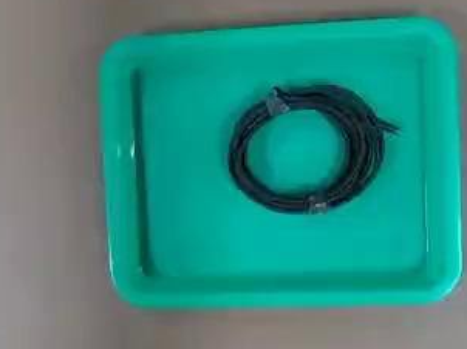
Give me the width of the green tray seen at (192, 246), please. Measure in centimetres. 33.5 centimetres.
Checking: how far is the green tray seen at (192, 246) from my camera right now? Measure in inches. 23.9 inches.
